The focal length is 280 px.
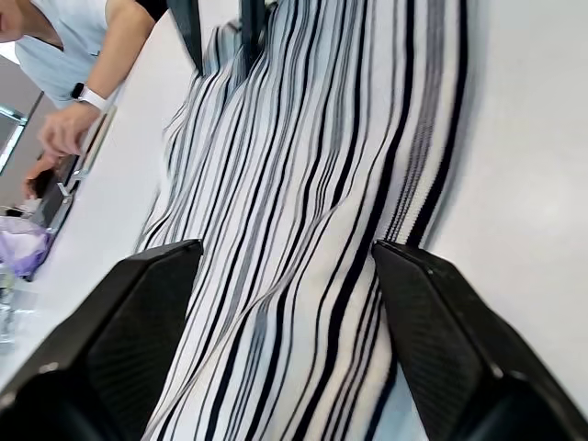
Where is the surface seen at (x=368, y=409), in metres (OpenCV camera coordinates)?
(0.022, 0.052, 0.083)

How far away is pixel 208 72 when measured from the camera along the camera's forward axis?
257 millimetres

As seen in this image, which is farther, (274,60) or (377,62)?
(274,60)

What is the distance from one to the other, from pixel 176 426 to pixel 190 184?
0.555ft

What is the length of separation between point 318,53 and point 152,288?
6.68 inches

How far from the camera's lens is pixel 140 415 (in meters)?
0.065

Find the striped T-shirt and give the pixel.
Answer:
[304, 129]

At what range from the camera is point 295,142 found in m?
0.161

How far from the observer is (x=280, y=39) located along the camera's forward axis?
200mm

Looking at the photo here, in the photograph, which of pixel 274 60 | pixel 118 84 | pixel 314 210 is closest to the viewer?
pixel 314 210

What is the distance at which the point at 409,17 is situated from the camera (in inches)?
5.11

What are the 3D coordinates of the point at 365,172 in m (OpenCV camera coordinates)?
(0.029, -0.027, 0.117)

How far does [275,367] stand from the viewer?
11.0 cm

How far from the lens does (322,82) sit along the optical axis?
0.530 feet

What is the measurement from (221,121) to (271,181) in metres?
0.098

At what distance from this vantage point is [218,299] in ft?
0.515

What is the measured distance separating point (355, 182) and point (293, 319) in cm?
6.2

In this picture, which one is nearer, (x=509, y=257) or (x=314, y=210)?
(x=509, y=257)
